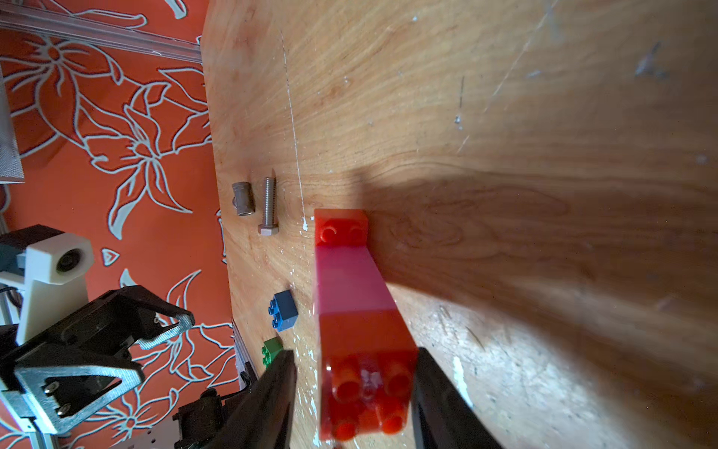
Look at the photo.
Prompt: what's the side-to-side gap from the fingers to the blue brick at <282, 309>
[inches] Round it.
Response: Left 3 inches

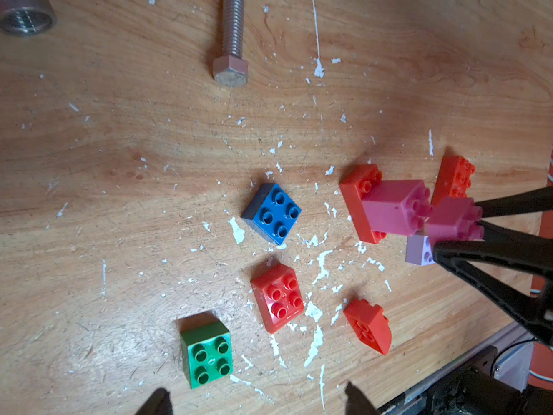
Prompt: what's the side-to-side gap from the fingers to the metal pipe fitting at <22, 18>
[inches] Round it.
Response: Left 4 inches

